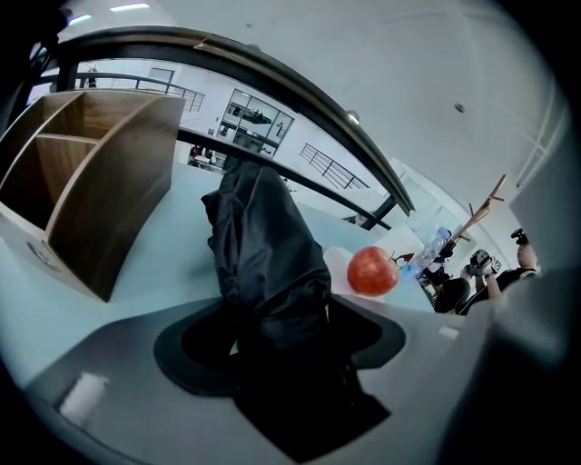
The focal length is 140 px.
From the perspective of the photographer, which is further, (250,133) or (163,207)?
(250,133)

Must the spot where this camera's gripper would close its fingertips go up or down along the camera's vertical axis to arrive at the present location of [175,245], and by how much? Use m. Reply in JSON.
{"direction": "up", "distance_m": 0.038}

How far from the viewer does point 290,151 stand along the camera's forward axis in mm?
5924

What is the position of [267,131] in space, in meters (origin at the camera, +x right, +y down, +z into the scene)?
(-0.872, -4.368, 5.226)

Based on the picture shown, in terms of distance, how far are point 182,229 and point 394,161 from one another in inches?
207.28

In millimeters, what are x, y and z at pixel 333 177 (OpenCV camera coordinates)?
(1814, -2079, 5021)

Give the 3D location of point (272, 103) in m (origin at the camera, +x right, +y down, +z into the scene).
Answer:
(-0.587, -5.200, 4.377)

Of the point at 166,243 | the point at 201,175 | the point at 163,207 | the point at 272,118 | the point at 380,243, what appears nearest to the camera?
the point at 166,243

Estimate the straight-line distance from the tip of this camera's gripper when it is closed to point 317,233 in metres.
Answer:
0.193

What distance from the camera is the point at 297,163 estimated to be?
612.5cm

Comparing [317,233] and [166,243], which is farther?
[317,233]

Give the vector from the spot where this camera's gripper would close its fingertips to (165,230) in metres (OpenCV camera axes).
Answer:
(-0.140, -0.054, 0.011)

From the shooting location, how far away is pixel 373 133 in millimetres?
3365

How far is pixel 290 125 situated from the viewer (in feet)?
17.255

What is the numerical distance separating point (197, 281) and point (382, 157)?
1.987 feet

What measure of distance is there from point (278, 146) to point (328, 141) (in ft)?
7.631

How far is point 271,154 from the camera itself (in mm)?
6086

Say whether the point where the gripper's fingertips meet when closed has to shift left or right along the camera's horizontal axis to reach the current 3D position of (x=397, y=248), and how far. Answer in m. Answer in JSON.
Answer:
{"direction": "right", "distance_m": 0.214}

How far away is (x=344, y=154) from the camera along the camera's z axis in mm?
4528

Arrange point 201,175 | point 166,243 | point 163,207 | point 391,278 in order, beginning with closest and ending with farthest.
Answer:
point 166,243
point 163,207
point 391,278
point 201,175

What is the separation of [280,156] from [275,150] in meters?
0.404

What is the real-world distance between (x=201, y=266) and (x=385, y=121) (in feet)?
15.982

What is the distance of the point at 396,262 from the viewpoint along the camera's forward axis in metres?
0.235

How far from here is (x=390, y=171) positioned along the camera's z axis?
1.495ft

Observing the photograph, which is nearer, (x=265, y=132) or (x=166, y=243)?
(x=166, y=243)

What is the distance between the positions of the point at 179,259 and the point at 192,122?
6460mm

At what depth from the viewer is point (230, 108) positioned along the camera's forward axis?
4.118 m
